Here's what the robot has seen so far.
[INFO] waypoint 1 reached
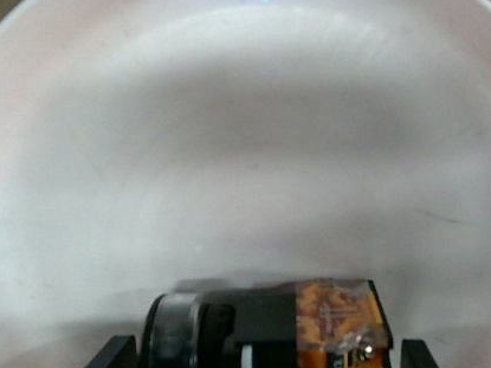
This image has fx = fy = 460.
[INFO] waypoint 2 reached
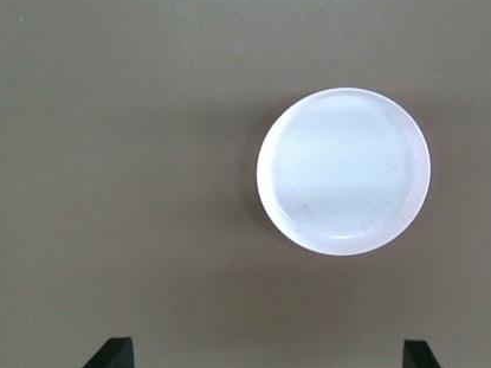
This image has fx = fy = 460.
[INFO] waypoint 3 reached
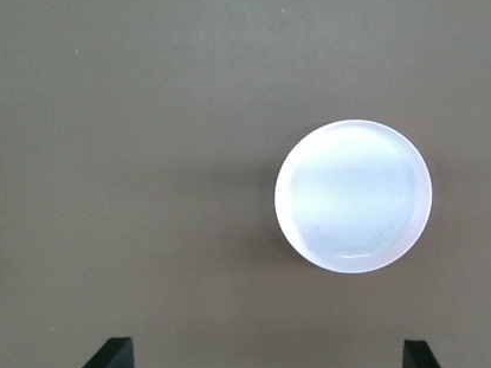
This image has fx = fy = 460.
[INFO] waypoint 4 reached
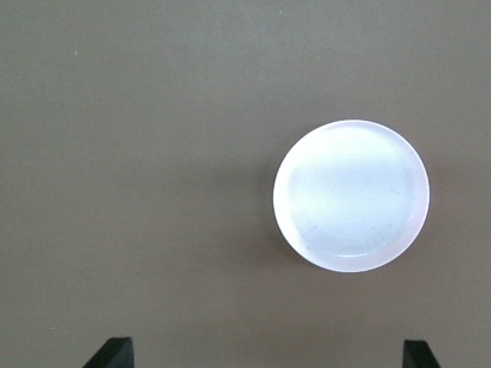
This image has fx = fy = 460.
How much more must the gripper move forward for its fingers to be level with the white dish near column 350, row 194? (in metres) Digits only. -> 0.40
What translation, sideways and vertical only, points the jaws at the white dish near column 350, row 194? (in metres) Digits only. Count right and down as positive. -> [0.07, 0.00]
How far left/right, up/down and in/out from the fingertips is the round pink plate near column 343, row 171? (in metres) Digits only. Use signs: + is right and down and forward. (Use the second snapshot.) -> [0.06, -0.03, 0.35]
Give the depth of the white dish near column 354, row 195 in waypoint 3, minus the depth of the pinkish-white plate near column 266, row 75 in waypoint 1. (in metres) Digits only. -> 0.43
